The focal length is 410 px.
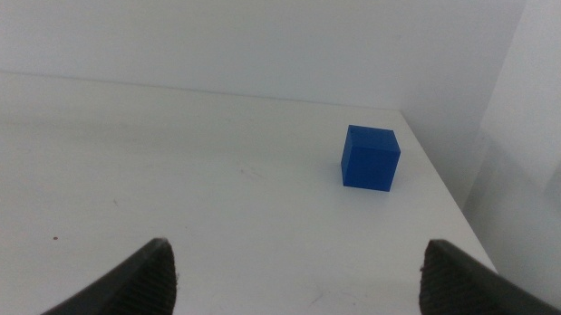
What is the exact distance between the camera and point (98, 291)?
8.4 centimetres

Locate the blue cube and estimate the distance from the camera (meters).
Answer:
(370, 157), 0.432 meters

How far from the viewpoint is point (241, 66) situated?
63.4 cm

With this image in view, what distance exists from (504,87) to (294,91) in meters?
0.321

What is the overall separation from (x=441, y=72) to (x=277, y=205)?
1.279ft

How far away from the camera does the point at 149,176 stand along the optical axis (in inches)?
16.80

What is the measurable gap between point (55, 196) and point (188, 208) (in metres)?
0.121

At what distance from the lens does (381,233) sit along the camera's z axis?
395 mm

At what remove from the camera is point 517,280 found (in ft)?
1.870

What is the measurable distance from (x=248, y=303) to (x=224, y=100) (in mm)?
379

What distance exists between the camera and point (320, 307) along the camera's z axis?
0.310 metres

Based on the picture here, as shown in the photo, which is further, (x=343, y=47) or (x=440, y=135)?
(x=440, y=135)

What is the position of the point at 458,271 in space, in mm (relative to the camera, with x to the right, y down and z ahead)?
(42, 27, 97)

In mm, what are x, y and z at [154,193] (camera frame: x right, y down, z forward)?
(-123, 35, 402)

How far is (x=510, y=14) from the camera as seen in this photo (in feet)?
1.975

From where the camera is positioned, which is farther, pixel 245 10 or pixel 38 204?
pixel 245 10

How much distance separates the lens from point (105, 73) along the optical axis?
0.637 metres

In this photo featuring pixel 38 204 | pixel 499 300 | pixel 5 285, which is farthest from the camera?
pixel 38 204
